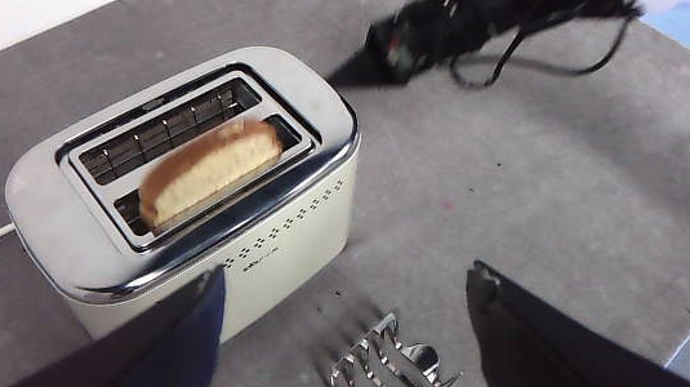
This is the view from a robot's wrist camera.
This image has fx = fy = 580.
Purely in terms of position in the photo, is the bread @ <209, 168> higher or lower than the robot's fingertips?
Higher
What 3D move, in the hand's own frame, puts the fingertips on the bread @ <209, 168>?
Left by 9.2 cm, down by 6.8 cm and forward by 25.2 cm
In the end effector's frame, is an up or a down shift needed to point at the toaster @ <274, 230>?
Down
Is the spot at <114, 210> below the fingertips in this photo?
Nope
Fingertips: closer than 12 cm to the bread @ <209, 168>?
Nope
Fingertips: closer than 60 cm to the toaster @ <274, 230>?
Yep
